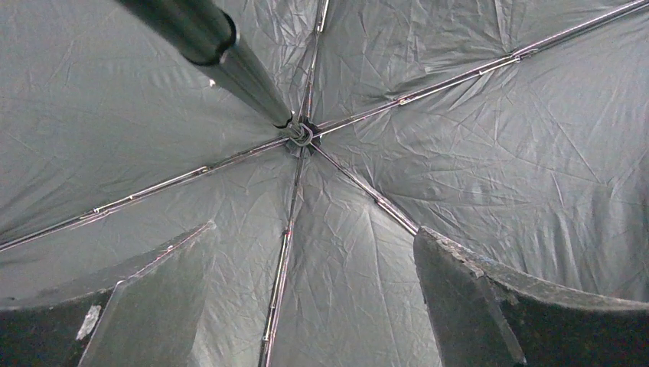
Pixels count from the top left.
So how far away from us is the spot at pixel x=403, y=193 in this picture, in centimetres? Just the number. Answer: 36.4
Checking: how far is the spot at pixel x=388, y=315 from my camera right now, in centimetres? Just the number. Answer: 35.4
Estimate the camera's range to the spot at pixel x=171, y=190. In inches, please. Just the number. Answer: 15.1
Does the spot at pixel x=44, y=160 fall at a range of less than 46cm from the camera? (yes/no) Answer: Yes.
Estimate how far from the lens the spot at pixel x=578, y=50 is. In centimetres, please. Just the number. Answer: 34.4
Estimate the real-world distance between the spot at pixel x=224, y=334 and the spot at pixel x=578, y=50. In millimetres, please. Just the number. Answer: 500
